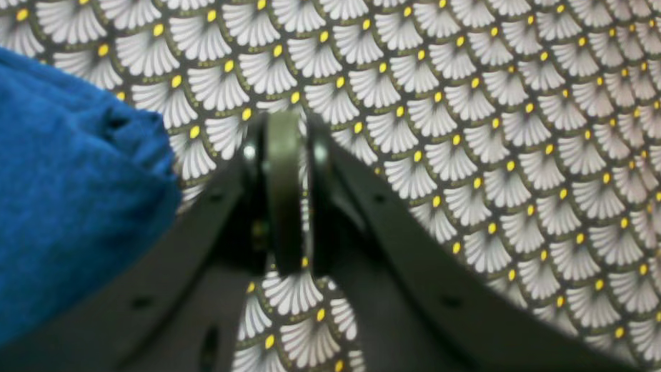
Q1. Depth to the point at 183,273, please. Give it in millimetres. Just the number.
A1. 64

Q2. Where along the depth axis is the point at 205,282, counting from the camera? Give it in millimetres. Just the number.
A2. 69

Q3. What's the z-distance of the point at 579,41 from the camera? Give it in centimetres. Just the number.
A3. 26.5

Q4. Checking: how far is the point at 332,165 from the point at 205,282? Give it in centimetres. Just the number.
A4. 4.1

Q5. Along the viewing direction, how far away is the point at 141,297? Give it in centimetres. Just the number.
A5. 5.8

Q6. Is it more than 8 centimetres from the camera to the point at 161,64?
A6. Yes.

